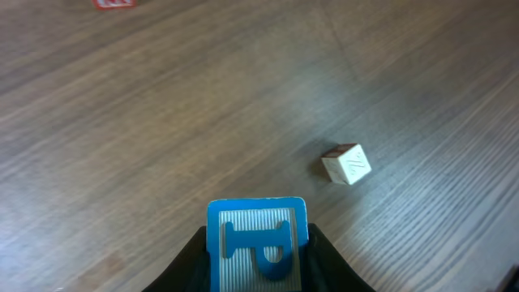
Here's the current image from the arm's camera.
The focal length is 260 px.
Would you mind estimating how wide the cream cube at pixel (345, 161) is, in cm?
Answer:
3.8 centimetres or so.
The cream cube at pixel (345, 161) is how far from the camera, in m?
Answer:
About 0.247 metres from the camera.
